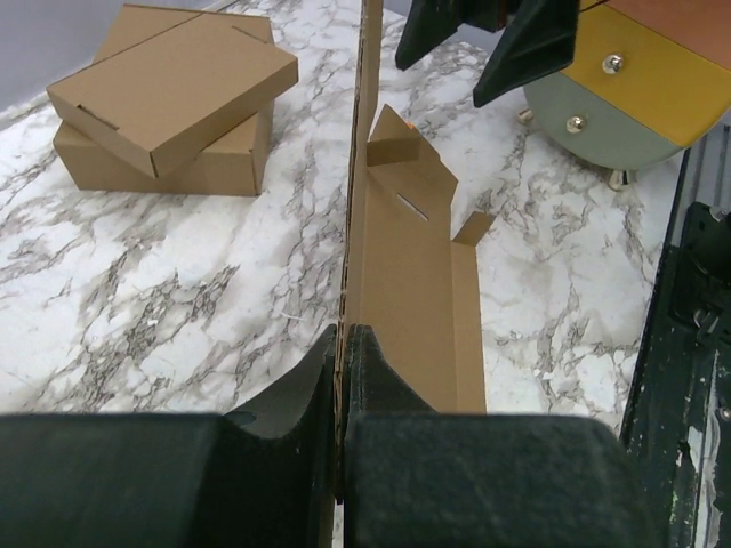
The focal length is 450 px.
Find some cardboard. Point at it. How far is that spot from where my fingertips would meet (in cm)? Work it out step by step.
Where the fingertips would meet: at (347, 335), depth ~ 14.9 cm
Cardboard: at (158, 99), depth ~ 41.0 cm
Ahead = object depth - fingertip depth = 41.0 - 14.9 = 26.1 cm
Right of the fingertips ~ -18.8 cm
Down from the fingertips ~ -18.5 cm
Total distance = sqrt(ahead**2 + right**2 + down**2) = sqrt(26.1**2 + (-18.8)**2 + (-18.5)**2) = 37.1 cm
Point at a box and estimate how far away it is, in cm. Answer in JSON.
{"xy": [230, 168], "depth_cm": 44.8}
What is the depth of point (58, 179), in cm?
46.4
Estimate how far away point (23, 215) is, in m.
0.435
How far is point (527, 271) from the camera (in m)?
0.475
